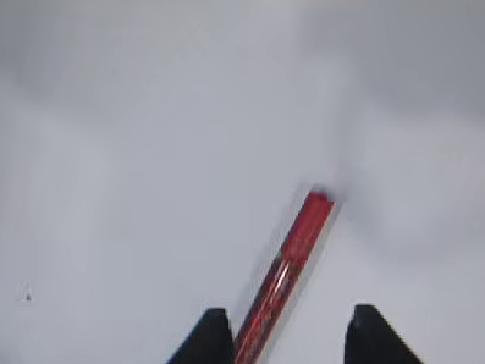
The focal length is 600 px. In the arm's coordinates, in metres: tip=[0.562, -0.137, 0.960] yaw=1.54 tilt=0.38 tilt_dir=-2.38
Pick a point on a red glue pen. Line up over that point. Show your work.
Red glue pen: at (288, 270)
Going straight down, the gripper lands at: (376, 197)
Error right in the picture ≈ -0.039 m
Error up in the picture ≈ -0.035 m
Picture right, in the arm's axes = (cos(yaw), sin(yaw)) = (cos(1.54), sin(1.54)) = (0.031, 1.000)
Picture up, in the arm's axes = (-sin(yaw), cos(yaw)) = (-1.000, 0.031)
Move = error right × picture right + error up × picture up = -0.039 × (0.031, 1.000) + (-0.035) × (-1.000, 0.031) = (0.034, -0.040) m
Target = tip + move = (0.562, -0.137) + (0.034, -0.040) = (0.596, -0.177) m
Distance to move = √(0.034² + (-0.040)²) = 0.052 m
Lined up before the move (within 0.02 m)? 0.052 ≥ 0.02, so no
